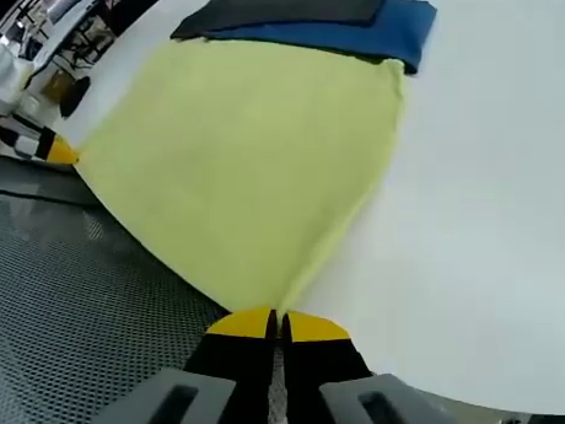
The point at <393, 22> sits 212 mm from the camera.
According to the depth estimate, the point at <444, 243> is 139 mm from the camera.
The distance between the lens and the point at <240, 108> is 199 mm.
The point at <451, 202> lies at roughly 147 mm from the camera.
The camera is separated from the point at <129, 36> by 349 mm.
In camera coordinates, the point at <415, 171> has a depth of 160 mm.
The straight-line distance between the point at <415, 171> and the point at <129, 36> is 532 mm.
